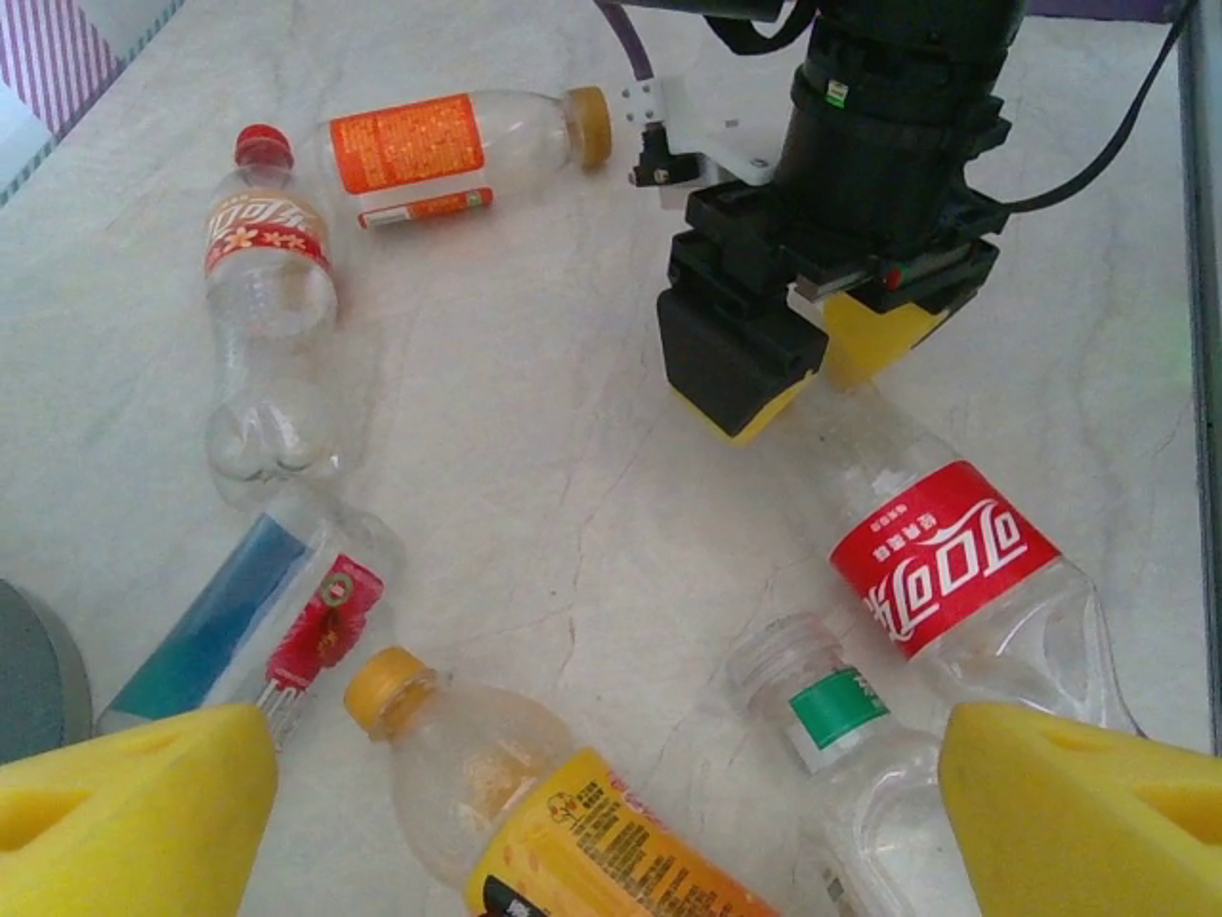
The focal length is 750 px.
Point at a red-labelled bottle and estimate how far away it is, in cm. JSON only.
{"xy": [946, 554], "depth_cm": 25.1}
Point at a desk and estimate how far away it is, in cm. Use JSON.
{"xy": [556, 423], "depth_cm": 36.3}
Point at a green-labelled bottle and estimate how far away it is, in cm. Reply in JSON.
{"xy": [841, 713], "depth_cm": 24.4}
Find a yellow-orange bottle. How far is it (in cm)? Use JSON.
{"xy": [556, 812], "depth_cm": 22.6}
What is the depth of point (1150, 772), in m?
0.070
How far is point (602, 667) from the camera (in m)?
0.304
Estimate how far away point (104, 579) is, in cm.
35.3
